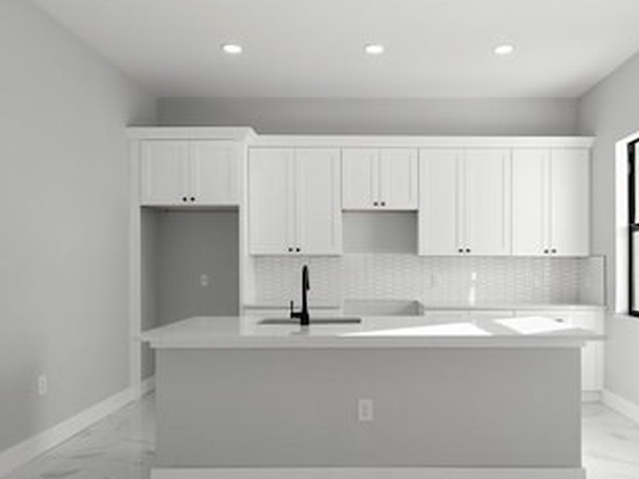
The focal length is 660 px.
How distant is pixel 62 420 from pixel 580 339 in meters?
3.38

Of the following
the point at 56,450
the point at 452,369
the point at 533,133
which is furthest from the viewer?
the point at 533,133

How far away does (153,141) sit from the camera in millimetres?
5872

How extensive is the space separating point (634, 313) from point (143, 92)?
4671mm

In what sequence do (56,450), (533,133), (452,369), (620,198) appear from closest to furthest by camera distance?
(452,369) < (56,450) < (620,198) < (533,133)

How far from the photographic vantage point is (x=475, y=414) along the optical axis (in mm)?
3347

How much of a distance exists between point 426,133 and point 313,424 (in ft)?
11.9

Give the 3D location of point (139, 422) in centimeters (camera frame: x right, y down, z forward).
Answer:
(-130, 135, 498)

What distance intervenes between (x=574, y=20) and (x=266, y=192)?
3023 mm

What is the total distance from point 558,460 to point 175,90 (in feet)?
15.2

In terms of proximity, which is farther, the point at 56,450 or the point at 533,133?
the point at 533,133

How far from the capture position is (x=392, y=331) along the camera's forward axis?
328 cm

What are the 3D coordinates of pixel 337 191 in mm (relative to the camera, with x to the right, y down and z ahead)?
(179, -436, 6030)

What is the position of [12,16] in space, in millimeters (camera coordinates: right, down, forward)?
(-1737, -1271, 4054)

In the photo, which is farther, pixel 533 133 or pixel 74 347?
pixel 533 133

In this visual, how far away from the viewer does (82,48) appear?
4957 millimetres

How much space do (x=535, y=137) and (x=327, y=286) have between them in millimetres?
2382

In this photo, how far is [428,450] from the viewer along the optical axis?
11.0ft

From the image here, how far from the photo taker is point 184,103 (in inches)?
256

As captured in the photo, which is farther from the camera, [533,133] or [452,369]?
[533,133]

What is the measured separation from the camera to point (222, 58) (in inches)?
205

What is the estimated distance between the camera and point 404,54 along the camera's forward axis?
5.01 m

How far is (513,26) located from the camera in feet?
14.2
